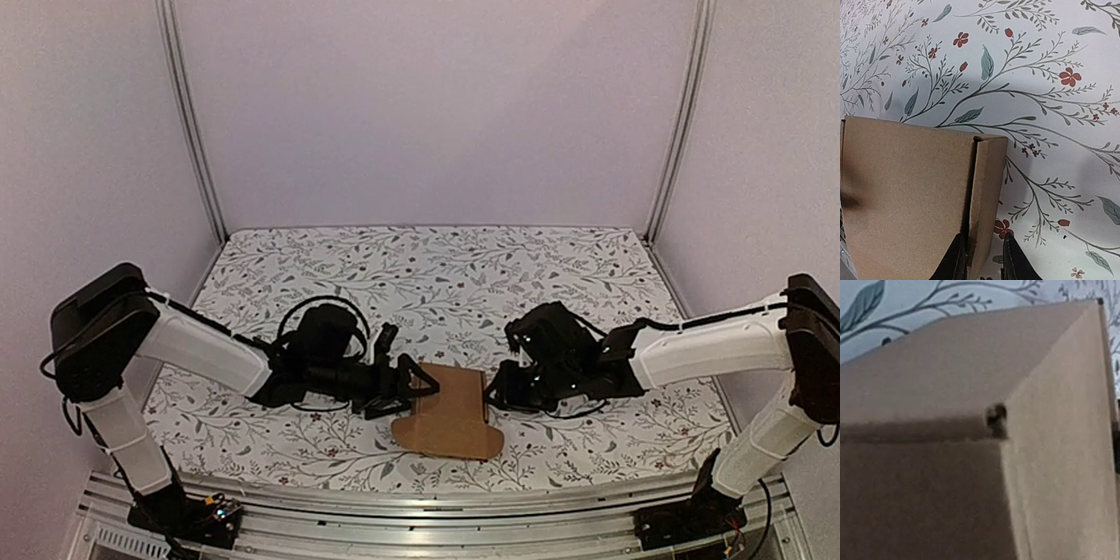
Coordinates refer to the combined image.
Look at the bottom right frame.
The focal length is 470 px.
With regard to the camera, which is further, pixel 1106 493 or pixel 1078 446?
pixel 1106 493

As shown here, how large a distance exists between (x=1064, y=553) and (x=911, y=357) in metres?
0.058

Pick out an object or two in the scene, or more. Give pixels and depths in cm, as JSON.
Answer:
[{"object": "box", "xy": [939, 530], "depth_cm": 7.1}]

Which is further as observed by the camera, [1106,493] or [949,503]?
[1106,493]

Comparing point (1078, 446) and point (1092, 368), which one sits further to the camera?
point (1092, 368)

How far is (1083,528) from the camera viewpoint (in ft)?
0.357

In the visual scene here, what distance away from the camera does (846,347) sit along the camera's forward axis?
13.8cm

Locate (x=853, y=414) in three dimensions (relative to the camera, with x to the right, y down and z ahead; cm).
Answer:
(-2.1, -0.1, 7.7)

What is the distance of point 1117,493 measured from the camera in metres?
0.172

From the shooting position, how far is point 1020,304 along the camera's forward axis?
22.4 cm

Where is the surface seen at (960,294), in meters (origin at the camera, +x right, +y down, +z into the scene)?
(-0.008, -0.050, 0.183)

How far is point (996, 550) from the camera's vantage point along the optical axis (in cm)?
6.9

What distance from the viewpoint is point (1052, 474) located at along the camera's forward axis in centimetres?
8.3

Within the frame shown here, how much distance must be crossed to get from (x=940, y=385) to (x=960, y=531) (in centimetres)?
2.5

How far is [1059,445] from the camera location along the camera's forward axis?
8.9cm

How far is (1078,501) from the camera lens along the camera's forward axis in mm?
104

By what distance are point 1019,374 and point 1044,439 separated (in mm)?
12

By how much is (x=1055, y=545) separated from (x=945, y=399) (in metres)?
0.034
